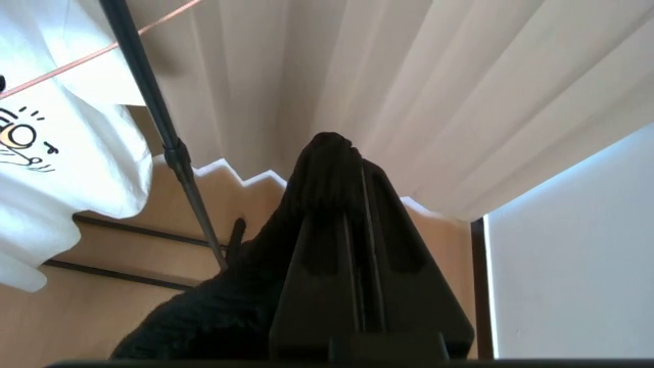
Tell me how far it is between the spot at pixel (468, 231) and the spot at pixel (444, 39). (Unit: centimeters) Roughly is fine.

100

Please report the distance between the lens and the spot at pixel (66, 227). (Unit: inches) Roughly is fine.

32

